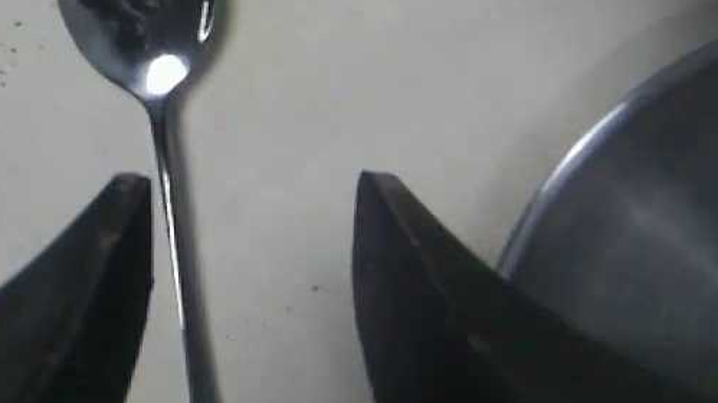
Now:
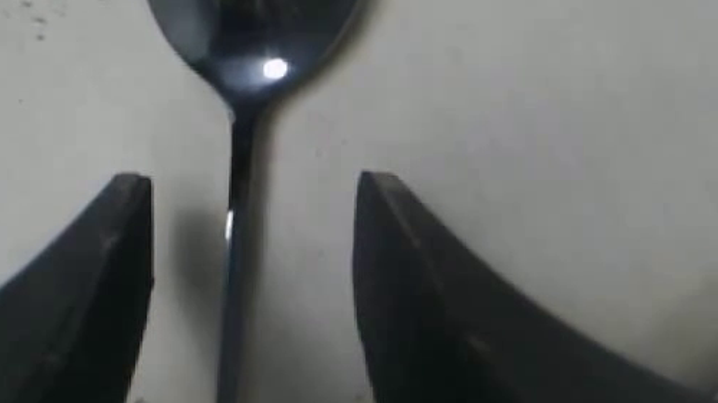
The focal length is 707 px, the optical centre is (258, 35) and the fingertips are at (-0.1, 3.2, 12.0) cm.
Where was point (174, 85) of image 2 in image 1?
[104, 100]
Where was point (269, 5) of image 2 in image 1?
[156, 27]
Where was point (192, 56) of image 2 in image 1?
[112, 75]
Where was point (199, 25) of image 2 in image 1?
[113, 53]
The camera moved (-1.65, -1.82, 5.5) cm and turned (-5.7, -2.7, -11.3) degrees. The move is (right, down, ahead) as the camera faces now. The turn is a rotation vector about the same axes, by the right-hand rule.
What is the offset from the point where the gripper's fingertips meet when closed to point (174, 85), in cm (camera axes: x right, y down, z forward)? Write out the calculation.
Same point in image 1: (104, 100)
Lens distortion: small
Without the rotation = (104, 100) rotated by (5.7, 2.7, 11.3) degrees = (136, 2)
Disparity in y = 2 − 85 = -83 px
Pixels from centre = 2 − 35 = -33 px
Depth = (focal length × move down − pixels from centre × move ahead) / disparity = (707 × (-1.82) − (-33) × 5.5) / (-83) = (-1286.74 − (-181.5)) / (-83) = -1105.24 / (-83) = 13.3 cm
Right of the camera = (x − centre x) × depth / focal length = (174 − 258) × 13.3 / 707 = -1.6 cm
Down from the camera = (y − centre y) × depth / focal length = (85 − 35) × 13.3 / 707 = 0.9 cm
Offset = (right, down, depth) − fingertips = (-1.6, 0.9, 13.3) − (-0.1, 3.2, 12.0) = (-1.5, -2.3, 1.3) cm
Would the fingertips close on that exact spot? no
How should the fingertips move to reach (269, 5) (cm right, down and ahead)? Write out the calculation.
Same point in image 1: (156, 27)
Lens distortion: small
Without the rotation = (156, 27) rotated by (5.7, 2.7, 11.3) degrees = (199, -60)
Disparity in x = 199 − 269 = -70 px
Pixels from centre = 199 − 258 = -59 px
Depth = (focal length × move right − pixels from centre × move ahead) / disparity = (707 × (-1.65) − (-59) × 5.5) / (-70) = (-1166.55 − (-324.5)) / (-70) = -842.05 / (-70) = 12.0 cm
Right of the camera = (x − centre x) × depth / focal length = (269 − 258) × 12.0 / 707 = 0.2 cm
Down from the camera = (y − centre y) × depth / focal length = (5 − 35) × 12.0 / 707 = -0.5 cm
Offset = (right, down, depth) − fingertips = (0.2, -0.5, 12.0) − (-0.1, 3.2, 12.0) = (0.3, -3.7, 0.0) cm
Would the fingertips close on that exact spot? no
